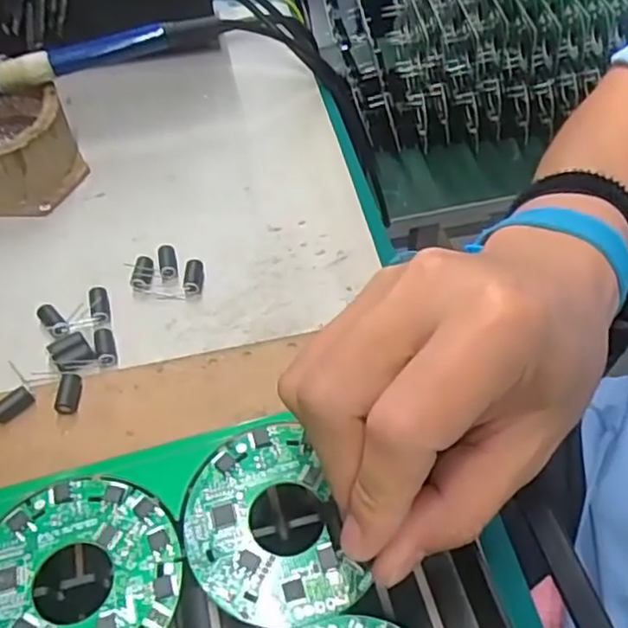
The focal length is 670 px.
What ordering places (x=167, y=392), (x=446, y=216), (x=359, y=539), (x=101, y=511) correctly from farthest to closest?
1. (x=446, y=216)
2. (x=167, y=392)
3. (x=101, y=511)
4. (x=359, y=539)

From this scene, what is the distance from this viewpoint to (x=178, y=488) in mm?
236

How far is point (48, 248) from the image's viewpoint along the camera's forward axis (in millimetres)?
360

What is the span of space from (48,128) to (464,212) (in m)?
0.51

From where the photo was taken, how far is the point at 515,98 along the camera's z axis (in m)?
0.77

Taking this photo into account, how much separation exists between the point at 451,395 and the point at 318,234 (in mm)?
201

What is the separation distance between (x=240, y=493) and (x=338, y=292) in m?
0.13

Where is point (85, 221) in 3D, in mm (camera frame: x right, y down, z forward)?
(-128, -51, 374)

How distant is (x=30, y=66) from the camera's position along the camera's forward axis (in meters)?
0.37

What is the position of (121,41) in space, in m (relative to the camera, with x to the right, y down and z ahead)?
(-0.107, -0.152, 0.373)

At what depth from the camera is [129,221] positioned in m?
0.37

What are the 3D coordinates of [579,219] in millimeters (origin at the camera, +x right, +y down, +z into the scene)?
(107, -38, 270)

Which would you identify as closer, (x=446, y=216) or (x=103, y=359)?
(x=103, y=359)

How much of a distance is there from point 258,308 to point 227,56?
0.744 ft

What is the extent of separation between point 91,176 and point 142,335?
0.12 m

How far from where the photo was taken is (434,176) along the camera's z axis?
0.79 metres

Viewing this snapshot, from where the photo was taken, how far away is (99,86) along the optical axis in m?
0.46

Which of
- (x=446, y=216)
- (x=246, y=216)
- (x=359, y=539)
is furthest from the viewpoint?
(x=446, y=216)

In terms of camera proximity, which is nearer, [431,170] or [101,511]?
[101,511]

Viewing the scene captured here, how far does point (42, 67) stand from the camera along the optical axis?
1.214 ft

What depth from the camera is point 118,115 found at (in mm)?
436

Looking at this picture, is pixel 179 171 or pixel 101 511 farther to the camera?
pixel 179 171

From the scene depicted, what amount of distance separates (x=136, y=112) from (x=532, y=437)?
33.9 centimetres
